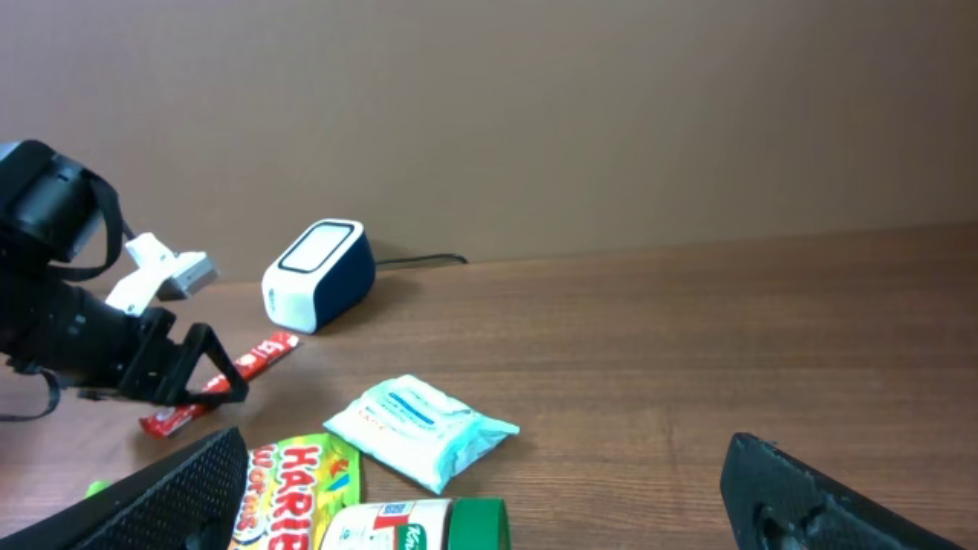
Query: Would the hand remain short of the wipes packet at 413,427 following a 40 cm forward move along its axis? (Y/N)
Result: N
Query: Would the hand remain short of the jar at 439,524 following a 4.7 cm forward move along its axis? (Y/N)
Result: Y
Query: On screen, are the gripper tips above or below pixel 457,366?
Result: below
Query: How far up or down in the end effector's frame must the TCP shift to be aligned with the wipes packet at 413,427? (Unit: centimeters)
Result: down 16.9 cm
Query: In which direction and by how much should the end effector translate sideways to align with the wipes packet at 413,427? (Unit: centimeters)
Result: left 5.1 cm
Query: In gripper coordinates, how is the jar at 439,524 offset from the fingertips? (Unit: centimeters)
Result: left 2.1 cm, down 12.4 cm, forward 8.3 cm
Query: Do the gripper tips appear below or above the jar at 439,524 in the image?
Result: above
